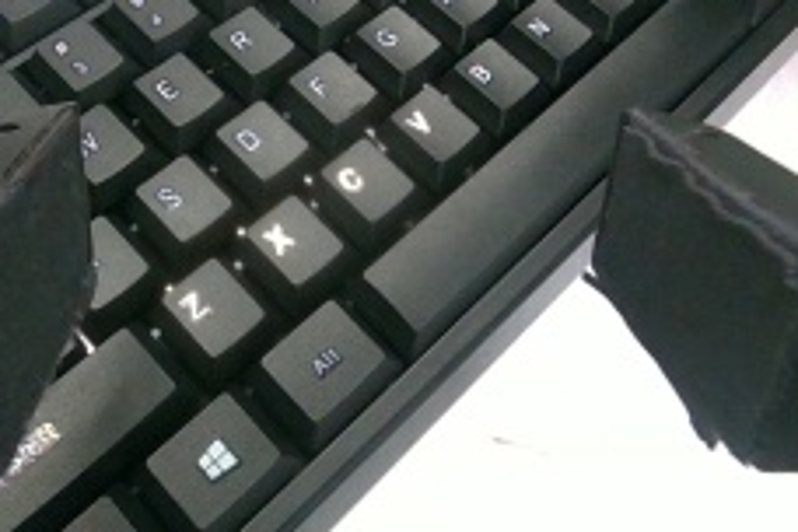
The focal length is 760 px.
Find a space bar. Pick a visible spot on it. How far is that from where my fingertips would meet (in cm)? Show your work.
Where the fingertips would meet: at (327, 194), depth ≈ 10.8 cm
Space bar: at (467, 243), depth ≈ 13.9 cm
Ahead = object depth - fingertip depth = 13.9 - 10.8 = 3.1 cm
Right of the fingertips ≈ 2.7 cm
Down from the fingertips ≈ 0.7 cm
Distance = √(ahead² + right² + down²) = √(3.1² + 2.7² + 0.7²) = 4.2 cm
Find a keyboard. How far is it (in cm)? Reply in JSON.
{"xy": [351, 26], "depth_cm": 16.1}
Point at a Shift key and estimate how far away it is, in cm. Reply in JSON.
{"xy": [110, 411], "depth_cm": 12.1}
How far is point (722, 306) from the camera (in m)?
0.08
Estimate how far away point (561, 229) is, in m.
0.15
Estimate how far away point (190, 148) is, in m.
0.15
